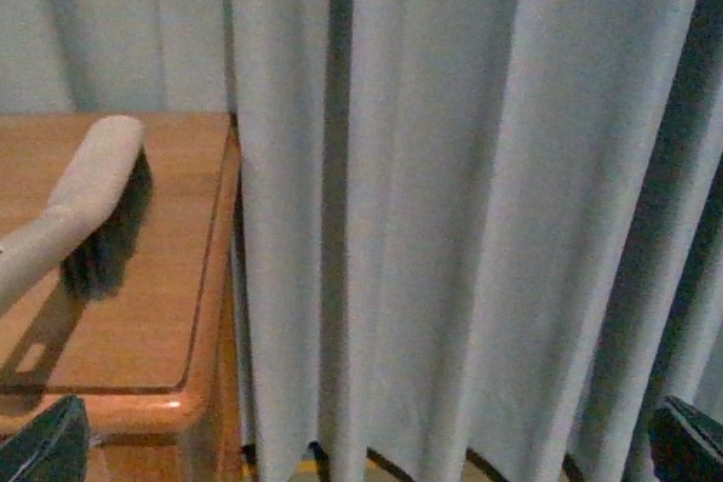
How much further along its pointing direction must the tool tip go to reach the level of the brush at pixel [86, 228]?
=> ~24.8 centimetres
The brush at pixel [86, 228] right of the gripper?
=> no
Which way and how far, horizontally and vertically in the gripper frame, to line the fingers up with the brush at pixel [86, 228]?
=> 12.5 centimetres to the left and 9.5 centimetres down
